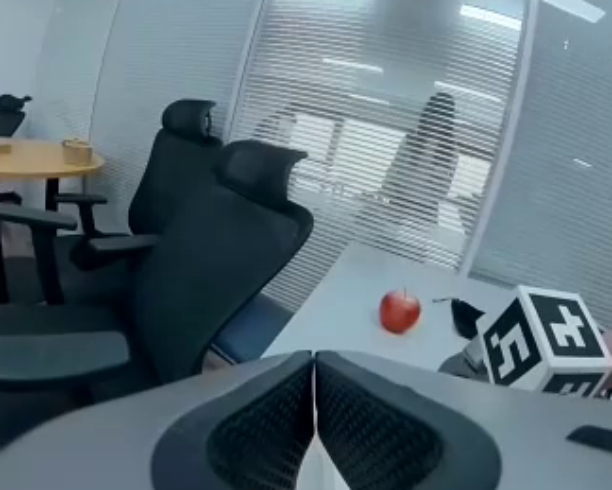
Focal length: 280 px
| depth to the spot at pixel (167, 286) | 72.9 centimeters |
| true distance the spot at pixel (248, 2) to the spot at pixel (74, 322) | 137.5 centimeters |
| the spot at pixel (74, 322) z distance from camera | 66.8 centimeters |
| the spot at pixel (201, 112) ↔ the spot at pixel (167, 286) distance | 71.1 centimeters |
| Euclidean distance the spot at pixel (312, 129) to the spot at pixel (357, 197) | 31.5 centimeters |
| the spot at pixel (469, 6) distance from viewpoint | 74.5 centimeters |
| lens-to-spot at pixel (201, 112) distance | 103.0 centimeters |
